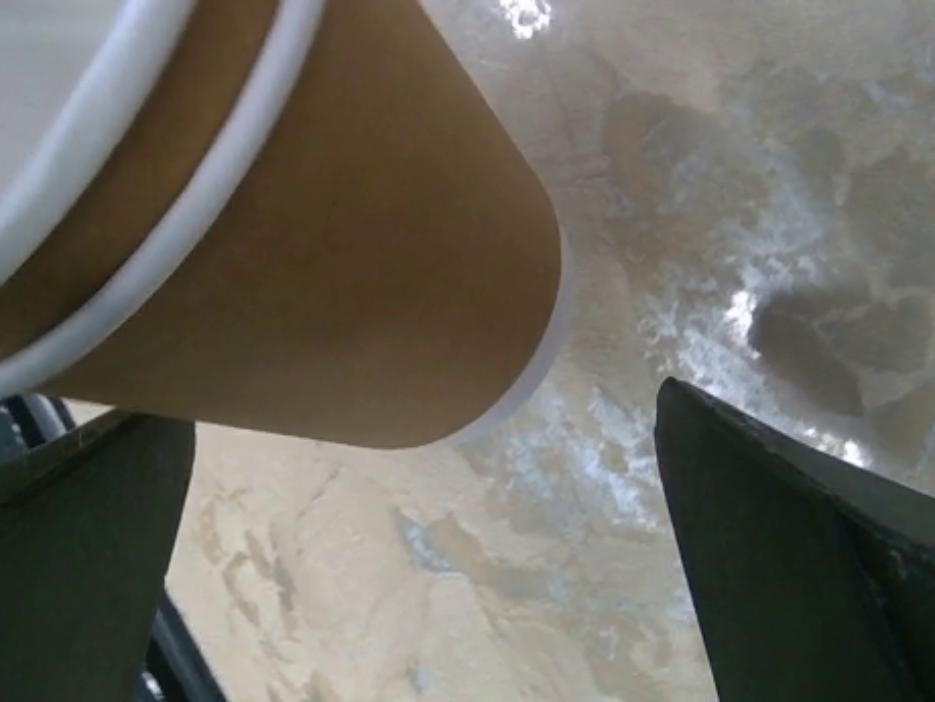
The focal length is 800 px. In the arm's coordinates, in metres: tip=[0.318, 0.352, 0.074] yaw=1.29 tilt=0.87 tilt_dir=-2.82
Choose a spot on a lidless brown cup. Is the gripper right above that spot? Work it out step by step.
Lidless brown cup: at (364, 300)
Where the gripper would land: (421, 399)
Offset right in the image ≈ 0.019 m, ignoring height (the point only appears left of the landing spot because of the viewpoint)
Offset up in the image ≈ 0.027 m
Image right, in the arm's axes = (cos(yaw), sin(yaw)) = (cos(1.29), sin(1.29)) = (0.277, 0.961)
Image up, in the arm's axes = (-sin(yaw), cos(yaw)) = (-0.961, 0.277)
Move = offset right × image right + offset up × image up = 0.019 × (0.277, 0.961) + 0.027 × (-0.961, 0.277) = (-0.021, 0.026) m
Goal = tip + move = (0.318, 0.352) + (-0.021, 0.026) = (0.297, 0.378) m
Length of the move = √((-0.021)² + 0.026²) = 0.033 m
Lined up (within 0.02 m)? 0.033 ≥ 0.02, so no
